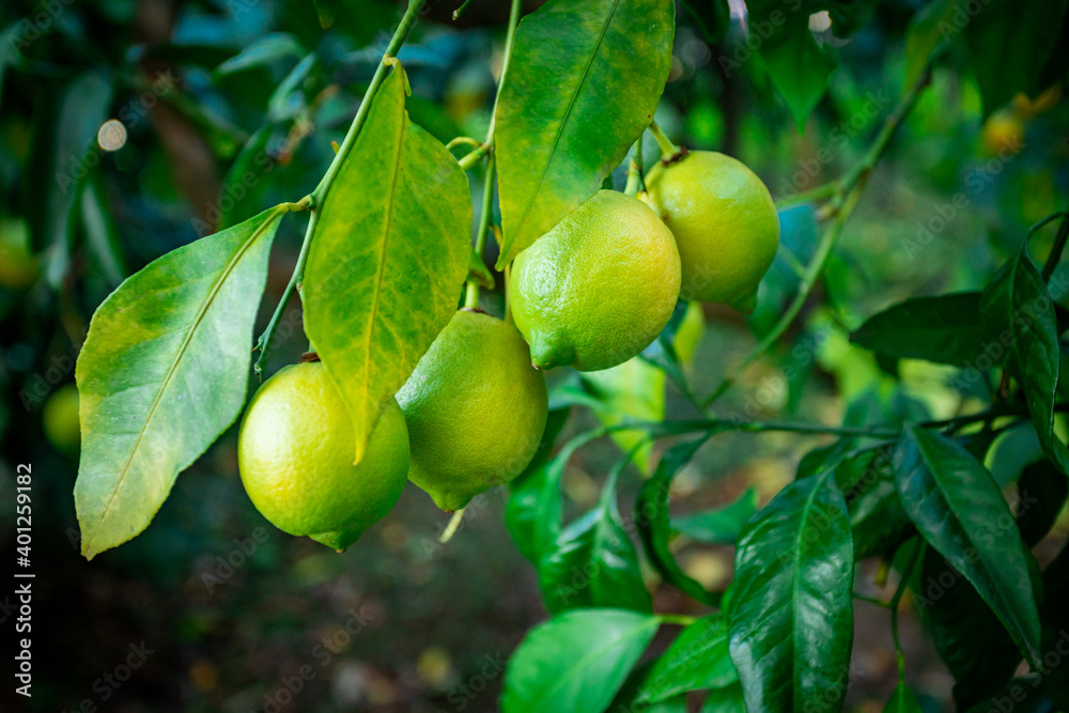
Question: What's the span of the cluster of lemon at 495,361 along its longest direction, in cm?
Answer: 21cm.

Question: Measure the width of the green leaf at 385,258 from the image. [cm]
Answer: 5cm or so.

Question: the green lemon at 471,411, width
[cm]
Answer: Roughly 5cm.

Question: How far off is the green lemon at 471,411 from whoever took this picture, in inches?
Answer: Roughly 13in from the viewpoint.

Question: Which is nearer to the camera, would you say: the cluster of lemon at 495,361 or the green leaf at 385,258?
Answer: The green leaf, by the look of it.

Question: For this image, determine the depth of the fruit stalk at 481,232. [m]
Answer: 0.36m.

